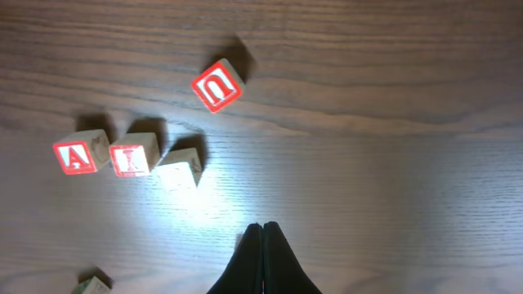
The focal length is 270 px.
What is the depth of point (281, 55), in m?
0.222
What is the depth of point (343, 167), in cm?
26.2
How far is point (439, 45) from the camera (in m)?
0.217
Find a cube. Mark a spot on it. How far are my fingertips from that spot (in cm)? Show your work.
Where the fingertips would meet: at (258, 243), depth ≈ 9.5 cm
Cube: at (82, 148), depth ≈ 22.3 cm
Forward = object depth - fingertip depth = 22.3 - 9.5 = 12.8 cm
Right of the fingertips ≈ -14.9 cm
Down from the fingertips ≈ -3.3 cm
Total distance = √(forward² + right² + down²) = √(12.8² + (-14.9)² + (-3.3)²) = 19.9 cm
